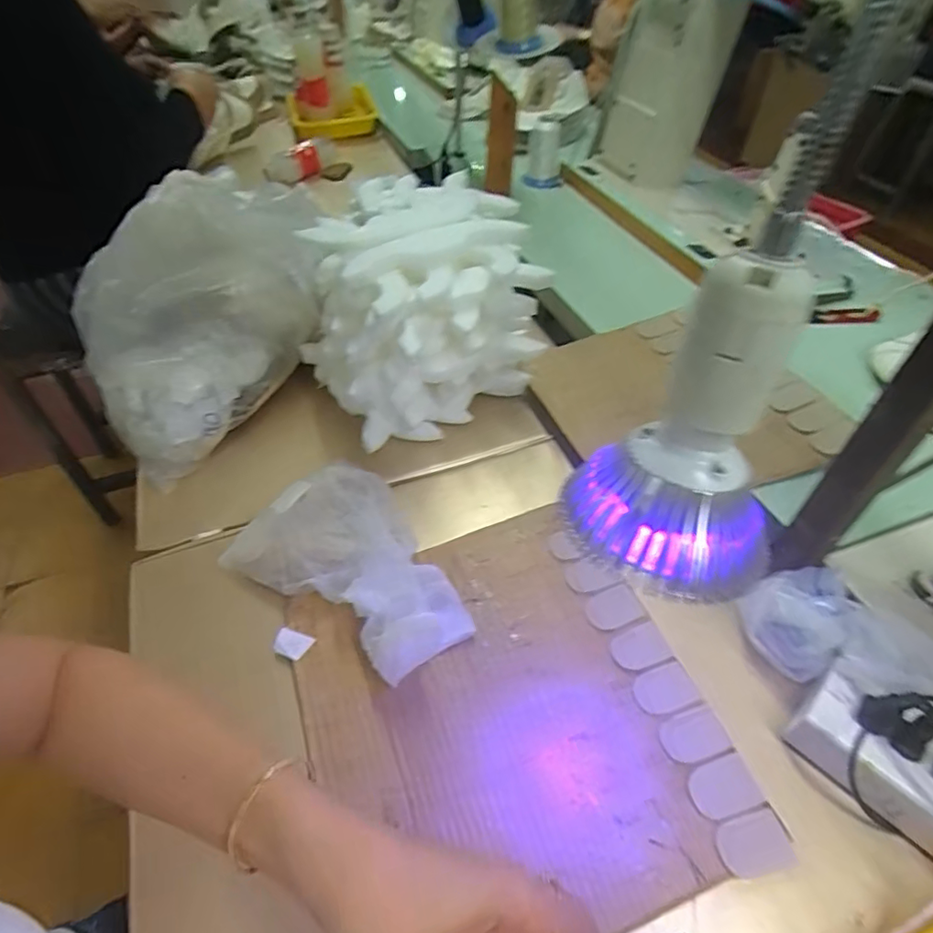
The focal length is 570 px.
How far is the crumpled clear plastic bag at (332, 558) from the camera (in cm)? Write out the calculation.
Edge pixels: (285, 490), (446, 651)
Real size: about 19.8 cm
Size in pixels = sqrt((446 - 285)^2 + (651 - 490)^2) = 228 px
Depth = focal length * real size / size in pixels = 570 * 19.8 / 228 = 49.5 cm
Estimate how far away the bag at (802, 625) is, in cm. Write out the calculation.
Edge pixels: (801, 568), (801, 684)
Real size: about 9.3 cm
Size in pixels = 684 - 568 = 116 px
Depth = focal length * real size / size in pixels = 570 * 9.3 / 116 = 45.7 cm
